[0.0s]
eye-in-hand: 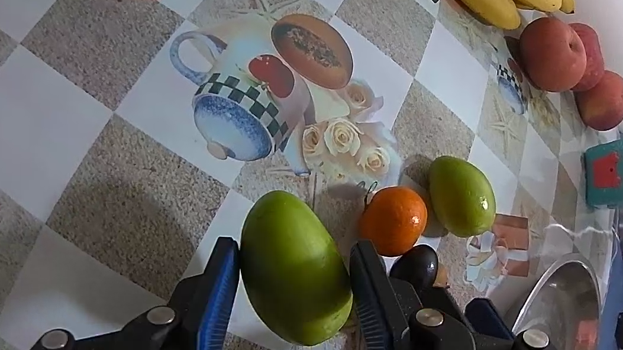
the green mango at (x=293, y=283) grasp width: 3.4 cm
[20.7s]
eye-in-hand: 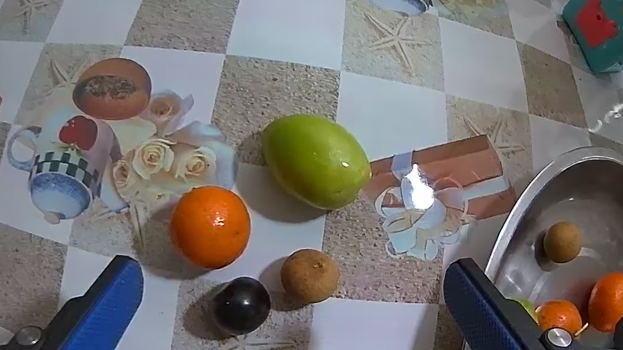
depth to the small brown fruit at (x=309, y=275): 14.9 cm
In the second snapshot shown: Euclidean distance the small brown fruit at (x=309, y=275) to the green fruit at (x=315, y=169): 4.6 cm
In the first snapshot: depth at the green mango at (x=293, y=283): 10.9 cm
